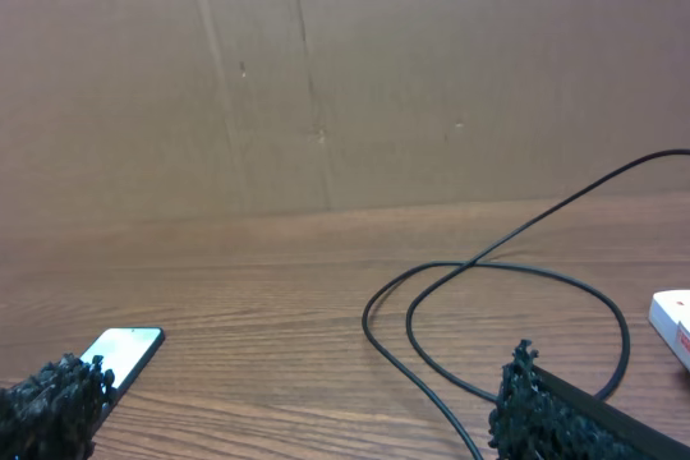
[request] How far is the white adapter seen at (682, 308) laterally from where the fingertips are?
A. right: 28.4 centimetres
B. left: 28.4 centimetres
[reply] A
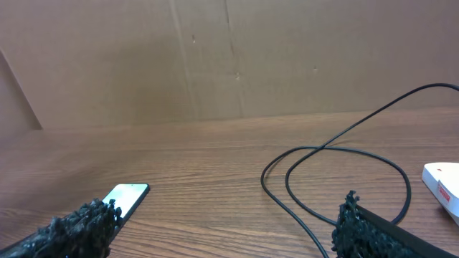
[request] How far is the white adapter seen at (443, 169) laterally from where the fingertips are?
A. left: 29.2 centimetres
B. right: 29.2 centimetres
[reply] B
